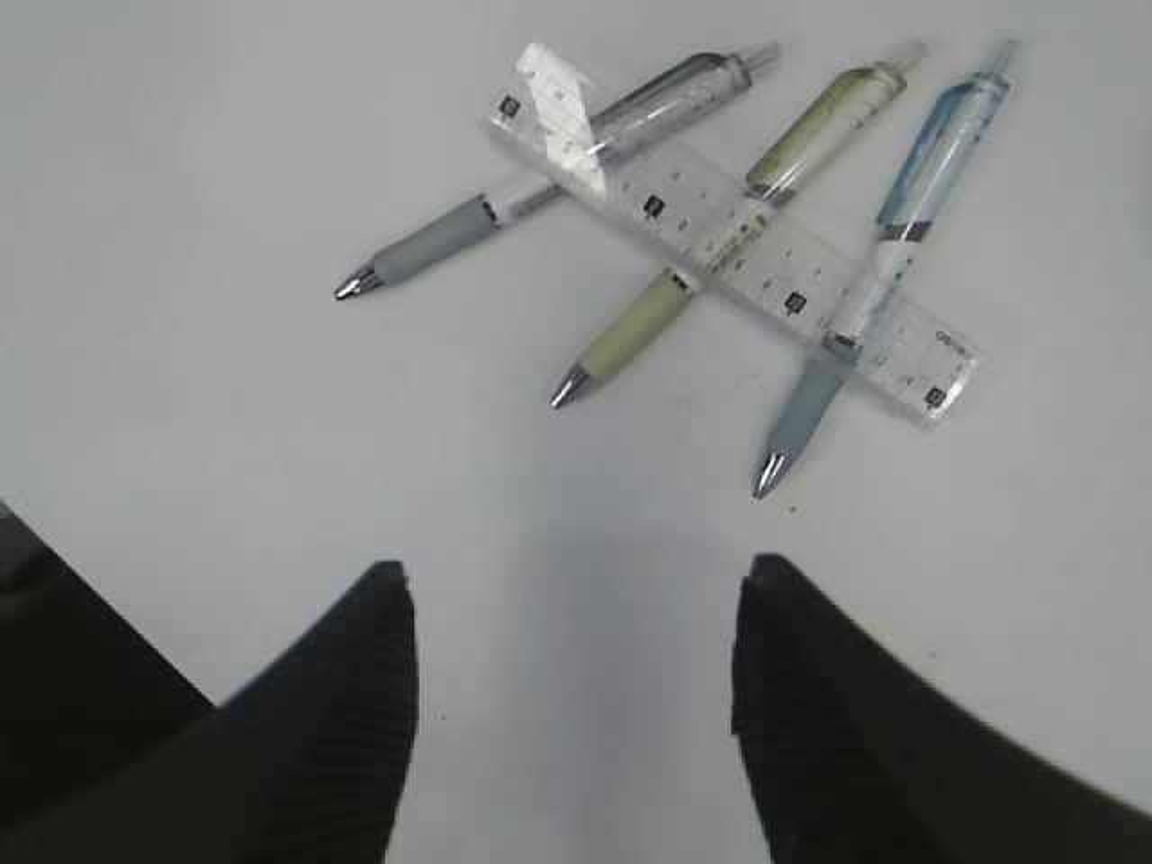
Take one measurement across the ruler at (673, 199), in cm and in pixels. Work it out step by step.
Real size ≈ 16.4 cm
Opposite edges: (507, 84), (957, 396)
Size in the image = √((957 - 507)² + (396 - 84)²) = 548 px
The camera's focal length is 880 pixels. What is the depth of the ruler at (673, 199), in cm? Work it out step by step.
Distance = focal length · real size / size in the image = 880 · 16.4 / 548 = 26.3 cm
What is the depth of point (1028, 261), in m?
0.267
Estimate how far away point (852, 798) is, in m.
0.077
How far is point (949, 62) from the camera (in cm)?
25.9
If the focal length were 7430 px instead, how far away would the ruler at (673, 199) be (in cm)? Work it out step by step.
Distance = focal length · real size / size in the image = 7430 · 16.4 / 548 = 222.4 cm
